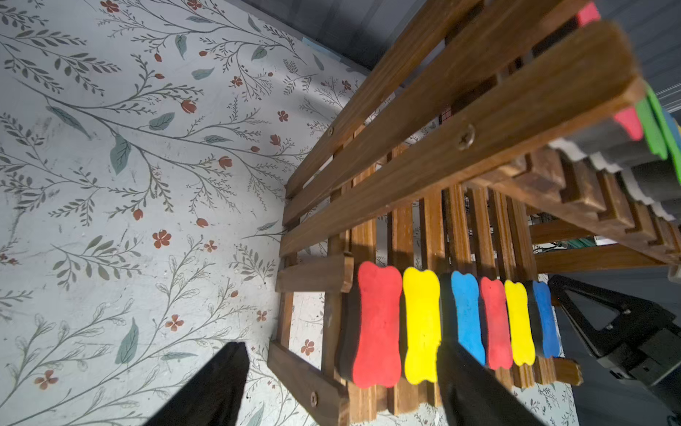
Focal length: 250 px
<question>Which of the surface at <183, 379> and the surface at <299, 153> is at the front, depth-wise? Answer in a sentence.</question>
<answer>Comparing the surface at <183, 379> with the surface at <299, 153>, the nearer to the camera is the surface at <183, 379>.</answer>
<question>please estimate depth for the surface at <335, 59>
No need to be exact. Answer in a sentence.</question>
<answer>The surface at <335, 59> has a depth from the camera of 43 centimeters.</answer>
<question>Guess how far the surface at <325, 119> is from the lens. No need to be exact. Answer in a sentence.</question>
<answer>Along the camera's viewing axis, the surface at <325, 119> is 39 centimeters out.</answer>
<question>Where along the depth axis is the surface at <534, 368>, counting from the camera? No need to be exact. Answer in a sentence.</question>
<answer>The distance from the camera to the surface at <534, 368> is 21 centimeters.</answer>
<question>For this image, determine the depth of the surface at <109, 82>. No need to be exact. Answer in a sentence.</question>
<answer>The camera sees the surface at <109, 82> at a depth of 26 centimeters.</answer>
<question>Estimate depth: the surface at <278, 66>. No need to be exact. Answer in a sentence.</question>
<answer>From the look of it, the surface at <278, 66> is 37 centimeters from the camera.</answer>
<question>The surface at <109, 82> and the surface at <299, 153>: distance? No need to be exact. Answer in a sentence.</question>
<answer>The distance of the surface at <109, 82> from the surface at <299, 153> is about 21 centimeters.</answer>
